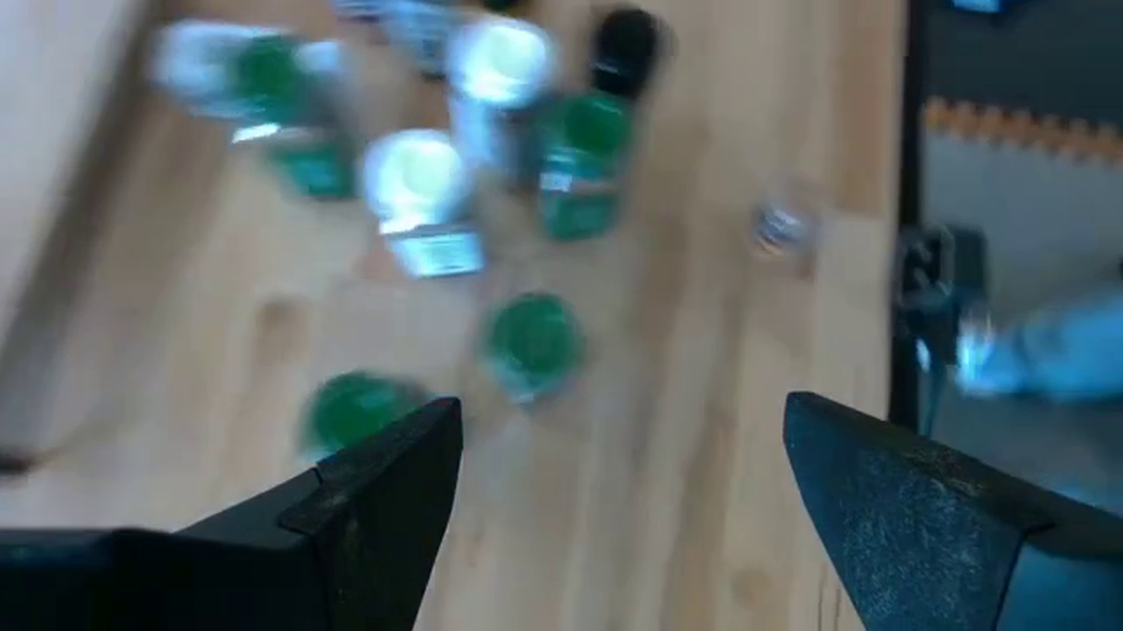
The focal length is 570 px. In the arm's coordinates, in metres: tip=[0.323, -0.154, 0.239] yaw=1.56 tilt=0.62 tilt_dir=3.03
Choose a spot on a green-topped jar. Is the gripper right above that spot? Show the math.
Green-topped jar: at (290, 123)
Where the gripper would land: (557, 459)
Gap right in the image ≈ -0.140 m
Gap up in the image ≈ 0.162 m
Image right, in the arm's axes = (cos(yaw), sin(yaw)) = (cos(1.56), sin(1.56)) = (0.011, 1.000)
Image up, in the arm's axes = (-sin(yaw), cos(yaw)) = (-1.000, 0.011)
Move = gap right × image right + gap up × image up = -0.140 × (0.011, 1.000) + 0.162 × (-1.000, 0.011) = (-0.164, -0.138) m
Goal = tip + move = (0.323, -0.154) + (-0.164, -0.138) = (0.159, -0.292) m
Length of the move = √((-0.164)² + (-0.138)²) = 0.214 m
Lined up (within 0.02 m)? 0.214 ≥ 0.02, so no
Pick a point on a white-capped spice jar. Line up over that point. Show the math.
White-capped spice jar: at (418, 186)
Where the gripper would land: (557, 459)
Gap right in the image ≈ -0.071 m
Gap up in the image ≈ 0.122 m
Image right, in the arm's axes = (cos(yaw), sin(yaw)) = (cos(1.56), sin(1.56)) = (0.011, 1.000)
Image up, in the arm's axes = (-sin(yaw), cos(yaw)) = (-1.000, 0.011)
Move = gap right × image right + gap up × image up = -0.071 × (0.011, 1.000) + 0.122 × (-1.000, 0.011) = (-0.123, -0.070) m
Goal = tip + move = (0.323, -0.154) + (-0.123, -0.070) = (0.200, -0.224) m
Length of the move = √((-0.123)² + (-0.070)²) = 0.142 m
Lined up to begin with (within 0.02 m)? 0.142 ≥ 0.02, so no
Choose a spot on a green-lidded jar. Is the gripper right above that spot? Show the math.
Green-lidded jar: at (586, 134)
Where the gripper would land: (557, 459)
Gap right in the image ≈ 0.009 m
Gap up in the image ≈ 0.151 m
Image right, in the arm's axes = (cos(yaw), sin(yaw)) = (cos(1.56), sin(1.56)) = (0.011, 1.000)
Image up, in the arm's axes = (-sin(yaw), cos(yaw)) = (-1.000, 0.011)
Move = gap right × image right + gap up × image up = 0.009 × (0.011, 1.000) + 0.151 × (-1.000, 0.011) = (-0.151, 0.011) m
Goal = tip + move = (0.323, -0.154) + (-0.151, 0.011) = (0.172, -0.143) m
Length of the move = √((-0.151)² + 0.011²) = 0.151 m
Lined up (within 0.02 m)? 0.151 ≥ 0.02, so no
